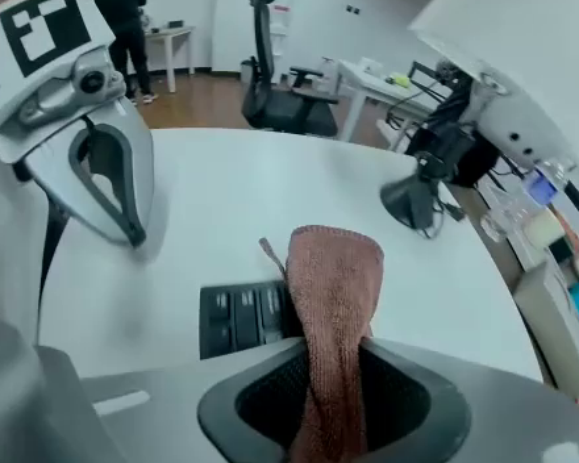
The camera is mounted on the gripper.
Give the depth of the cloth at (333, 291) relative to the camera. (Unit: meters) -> 0.101
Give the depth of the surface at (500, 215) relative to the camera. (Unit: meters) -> 0.247
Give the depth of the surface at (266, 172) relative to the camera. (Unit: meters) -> 0.262
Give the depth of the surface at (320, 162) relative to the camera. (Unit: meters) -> 0.296
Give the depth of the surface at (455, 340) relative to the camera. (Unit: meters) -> 0.148
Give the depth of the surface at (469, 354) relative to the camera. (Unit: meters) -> 0.137
